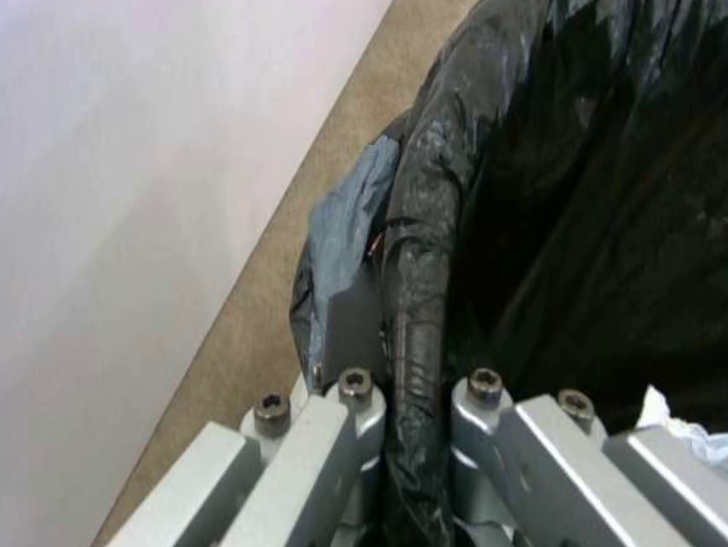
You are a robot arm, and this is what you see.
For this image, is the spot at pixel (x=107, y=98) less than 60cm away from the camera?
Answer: yes
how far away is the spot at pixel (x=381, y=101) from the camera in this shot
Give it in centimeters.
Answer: 75.4
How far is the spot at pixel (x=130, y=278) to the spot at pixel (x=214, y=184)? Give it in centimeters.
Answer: 11.9
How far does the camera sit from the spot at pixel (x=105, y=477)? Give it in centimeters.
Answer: 37.5
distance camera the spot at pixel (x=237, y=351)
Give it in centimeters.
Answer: 49.4
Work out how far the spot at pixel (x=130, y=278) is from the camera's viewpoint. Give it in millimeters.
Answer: 327
